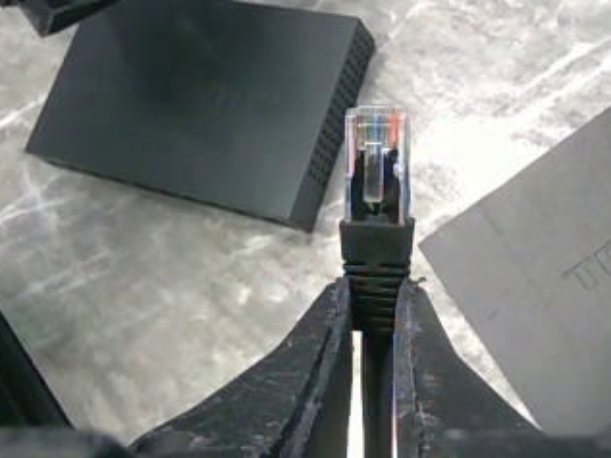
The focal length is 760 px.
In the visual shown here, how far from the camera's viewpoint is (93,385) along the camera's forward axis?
37.9 centimetres

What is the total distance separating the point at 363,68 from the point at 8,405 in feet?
0.774

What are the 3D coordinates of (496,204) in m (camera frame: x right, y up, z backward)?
(0.076, 0.010, -0.294)

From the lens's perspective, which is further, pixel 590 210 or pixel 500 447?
pixel 590 210

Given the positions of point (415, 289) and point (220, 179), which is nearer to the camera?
point (415, 289)

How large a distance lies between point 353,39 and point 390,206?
221 millimetres

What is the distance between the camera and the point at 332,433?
11.1cm

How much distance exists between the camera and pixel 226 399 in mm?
92

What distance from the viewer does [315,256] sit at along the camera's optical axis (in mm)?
349

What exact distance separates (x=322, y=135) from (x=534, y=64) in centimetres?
10.1

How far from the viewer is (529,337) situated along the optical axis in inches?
10.88

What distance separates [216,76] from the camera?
37.0 cm

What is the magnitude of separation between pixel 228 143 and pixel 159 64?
0.210 ft

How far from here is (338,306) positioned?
0.132m

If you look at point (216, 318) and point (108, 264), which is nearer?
point (216, 318)

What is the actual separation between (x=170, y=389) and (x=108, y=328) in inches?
1.89

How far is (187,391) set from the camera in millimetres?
357

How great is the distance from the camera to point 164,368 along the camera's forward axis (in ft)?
1.198

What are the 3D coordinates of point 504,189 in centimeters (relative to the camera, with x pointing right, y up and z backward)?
(7.9, 1.6, -29.5)

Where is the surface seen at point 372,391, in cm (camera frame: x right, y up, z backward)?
(1.3, -3.2, -14.9)

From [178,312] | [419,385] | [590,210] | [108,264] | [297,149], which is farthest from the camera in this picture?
[108,264]

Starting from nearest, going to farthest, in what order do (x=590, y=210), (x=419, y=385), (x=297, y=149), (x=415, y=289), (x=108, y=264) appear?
(x=419, y=385) < (x=415, y=289) < (x=590, y=210) < (x=297, y=149) < (x=108, y=264)

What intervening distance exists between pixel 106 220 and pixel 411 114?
0.166m
